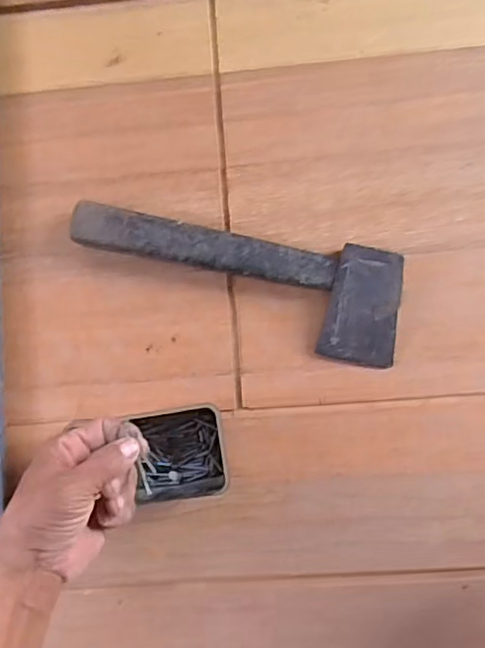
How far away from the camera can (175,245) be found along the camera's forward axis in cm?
55.6

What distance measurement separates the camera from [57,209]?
60.2 centimetres

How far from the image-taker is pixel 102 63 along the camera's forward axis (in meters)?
0.606

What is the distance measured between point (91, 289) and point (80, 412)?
124mm

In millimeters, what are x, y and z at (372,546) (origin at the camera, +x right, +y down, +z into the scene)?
(121, 207, 550)

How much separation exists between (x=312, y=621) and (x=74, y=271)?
0.406 m

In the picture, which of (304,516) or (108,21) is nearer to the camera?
(304,516)

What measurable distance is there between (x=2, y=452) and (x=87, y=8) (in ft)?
1.543

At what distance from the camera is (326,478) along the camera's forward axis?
0.560 meters

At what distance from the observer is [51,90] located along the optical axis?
60.4 cm

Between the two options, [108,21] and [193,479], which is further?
[108,21]

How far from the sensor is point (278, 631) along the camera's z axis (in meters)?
0.543

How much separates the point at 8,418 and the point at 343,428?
32.9cm

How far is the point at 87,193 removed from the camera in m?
0.603

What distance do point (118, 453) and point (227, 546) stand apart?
19.6 cm

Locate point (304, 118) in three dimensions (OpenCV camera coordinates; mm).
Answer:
(63, -210, 594)

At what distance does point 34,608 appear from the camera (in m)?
0.397

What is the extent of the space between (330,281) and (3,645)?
385 mm

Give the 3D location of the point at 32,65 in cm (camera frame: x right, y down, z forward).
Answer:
(-22.0, -27.0, 60.3)

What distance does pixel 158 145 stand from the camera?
1.969 ft
